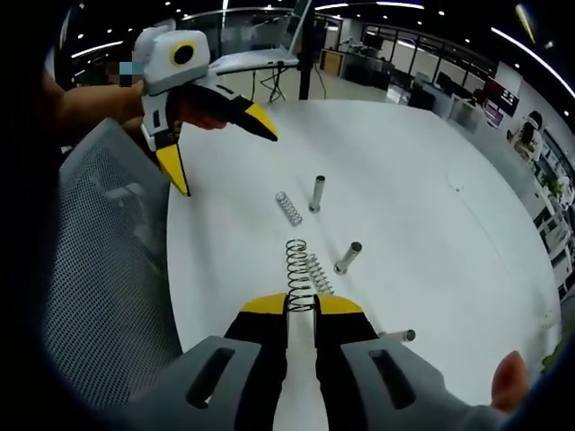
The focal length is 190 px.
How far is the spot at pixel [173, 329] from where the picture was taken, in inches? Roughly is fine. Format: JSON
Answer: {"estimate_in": 7}
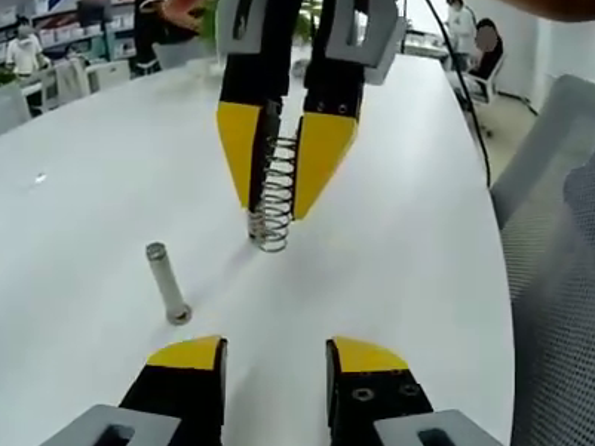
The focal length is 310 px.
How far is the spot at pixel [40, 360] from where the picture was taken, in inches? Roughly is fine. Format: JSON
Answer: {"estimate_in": 6}
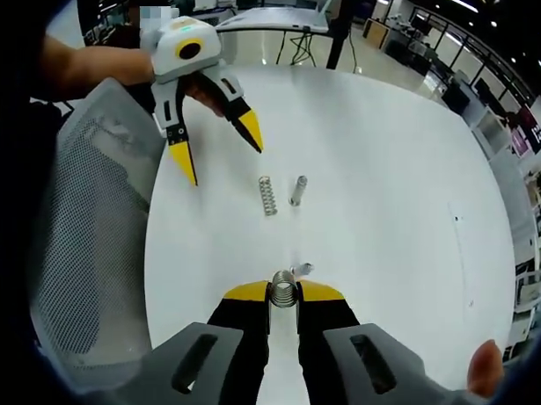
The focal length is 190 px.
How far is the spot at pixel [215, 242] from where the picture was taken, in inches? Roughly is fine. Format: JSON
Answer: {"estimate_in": 9}
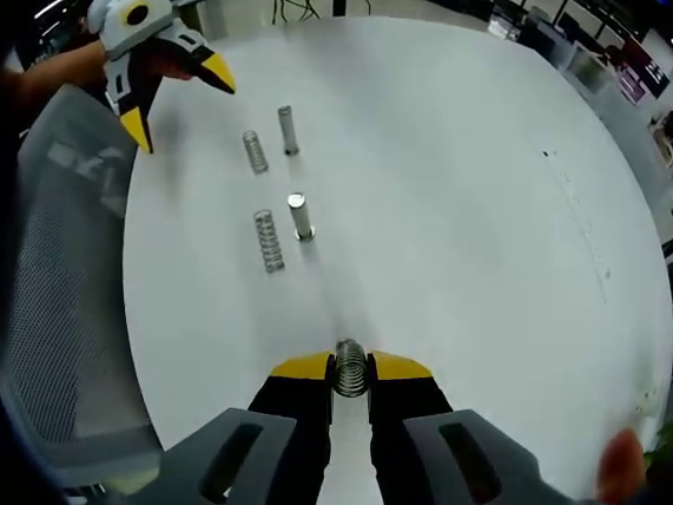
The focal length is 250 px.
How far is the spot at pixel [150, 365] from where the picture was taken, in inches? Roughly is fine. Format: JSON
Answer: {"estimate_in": 7}
